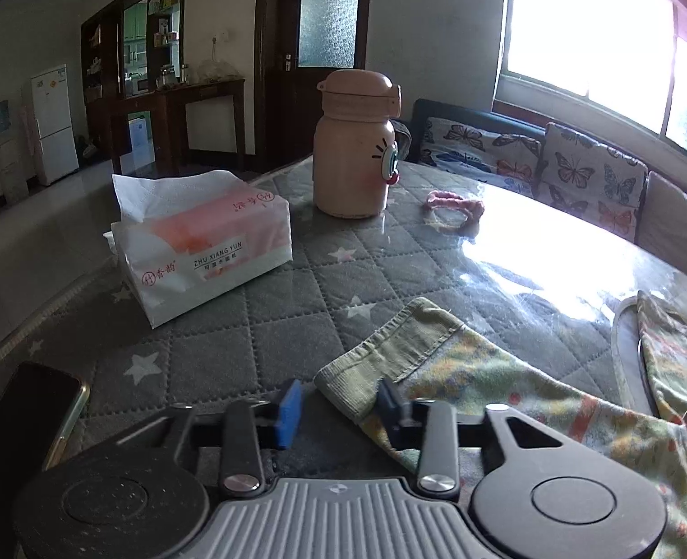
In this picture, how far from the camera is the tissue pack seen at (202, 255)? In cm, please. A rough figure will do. About 20 centimeters from the camera.
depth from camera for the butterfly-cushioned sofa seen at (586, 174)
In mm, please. It's roughly 1275 millimeters from the lens.
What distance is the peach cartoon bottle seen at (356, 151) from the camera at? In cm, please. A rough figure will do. About 31 centimeters from the camera.
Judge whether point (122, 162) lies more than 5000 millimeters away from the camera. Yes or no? No
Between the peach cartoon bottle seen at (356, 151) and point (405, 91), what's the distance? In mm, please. The distance is about 1782 millimeters.
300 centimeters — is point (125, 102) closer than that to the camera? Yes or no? Yes
